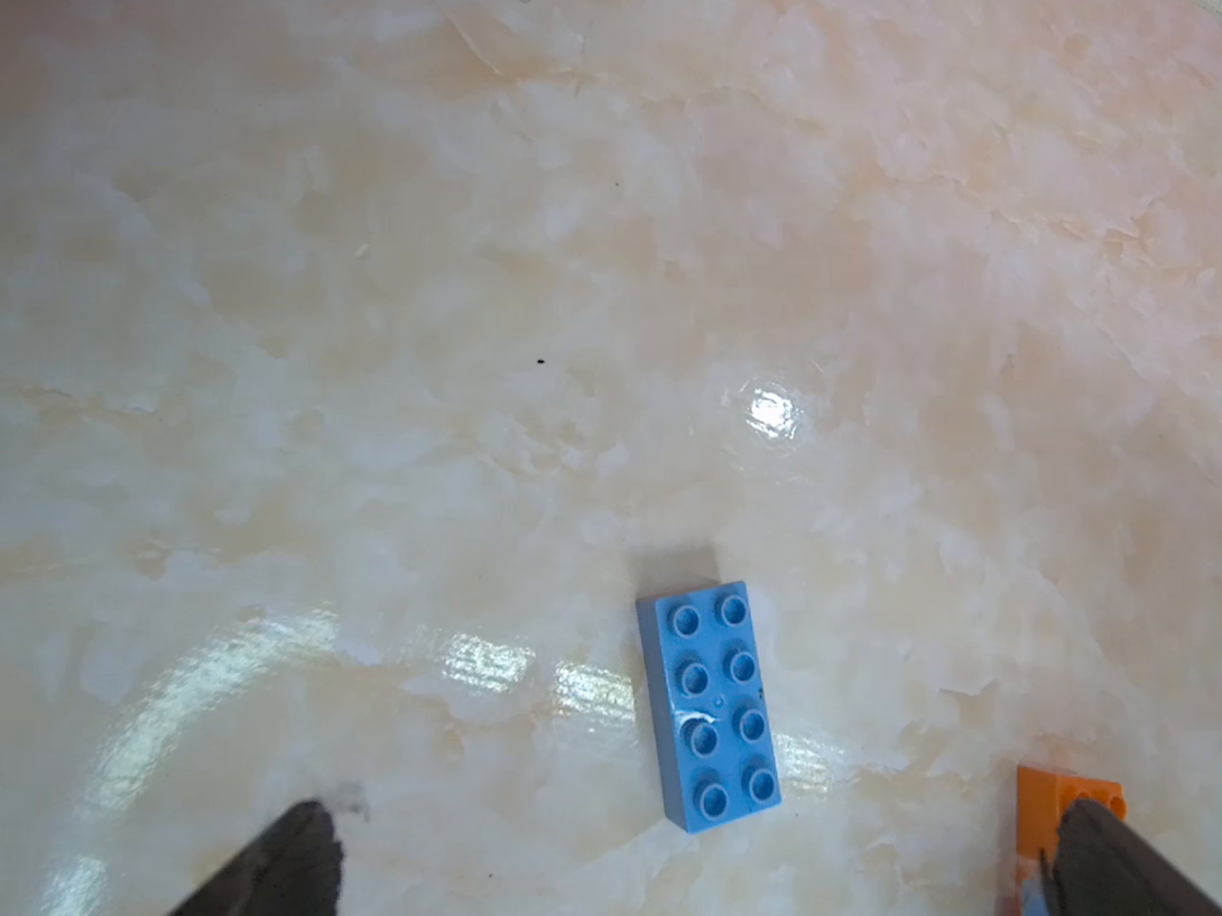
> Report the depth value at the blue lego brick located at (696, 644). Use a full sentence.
From where the picture was taken, the blue lego brick located at (696, 644) is about 23.0 cm away.
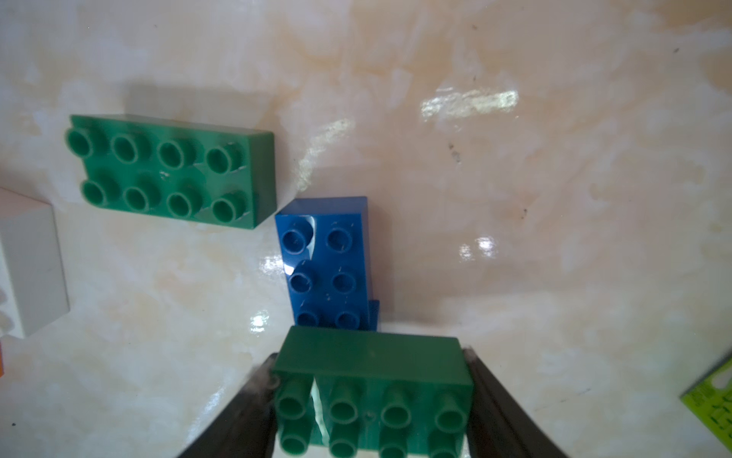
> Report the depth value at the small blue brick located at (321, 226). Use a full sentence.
From where the picture was taken, the small blue brick located at (321, 226) is about 9.3 cm away.
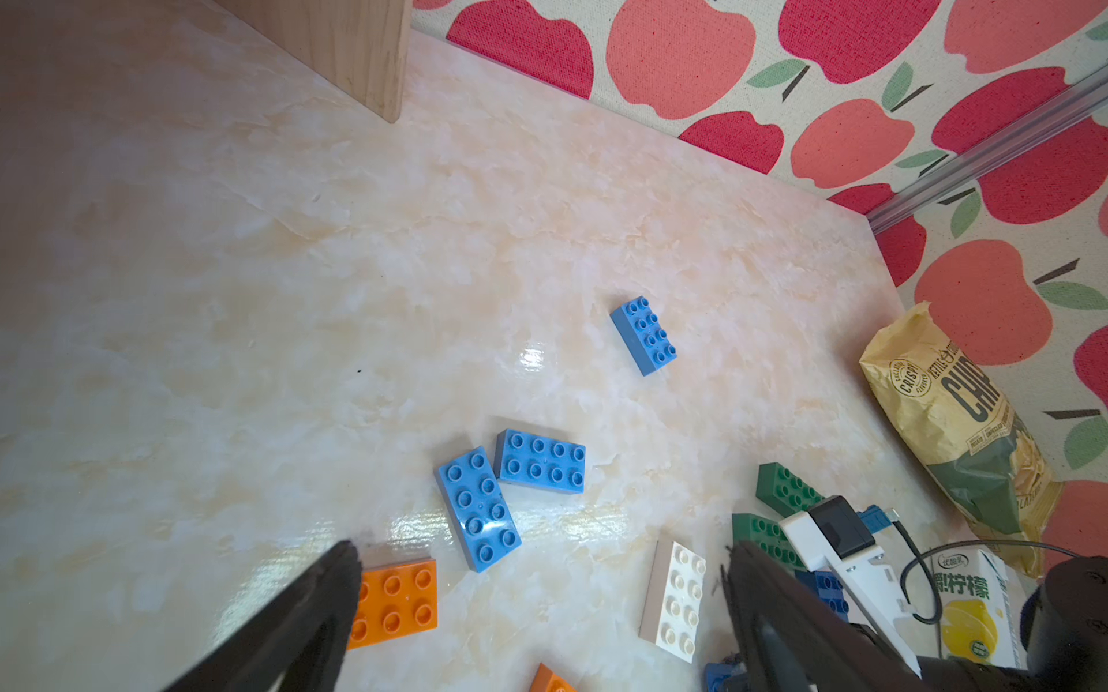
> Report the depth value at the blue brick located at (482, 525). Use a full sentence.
From where the picture was taken, the blue brick located at (482, 525) is about 23.9 cm away.
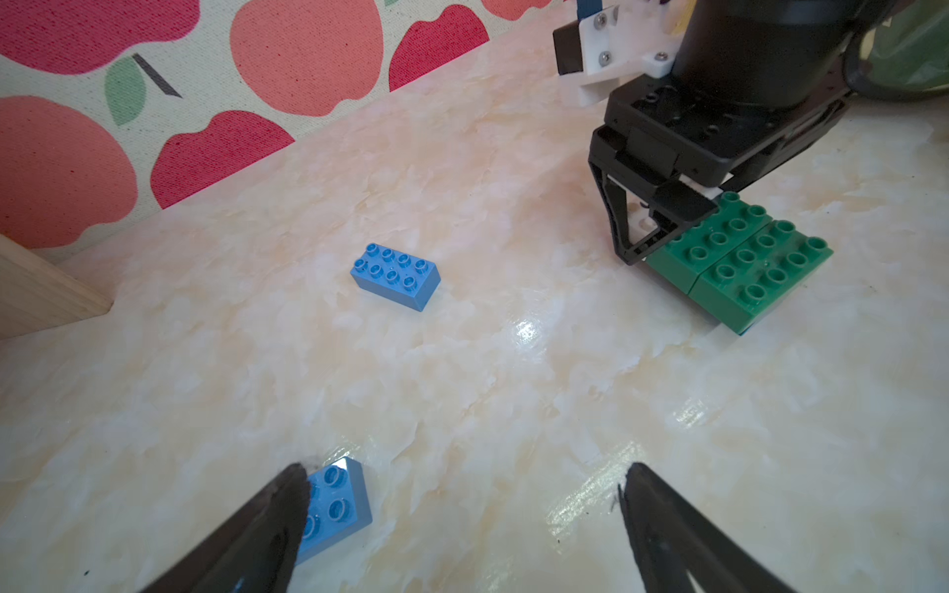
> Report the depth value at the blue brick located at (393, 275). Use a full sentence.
From where the picture was taken, the blue brick located at (393, 275) is about 25.0 cm away.
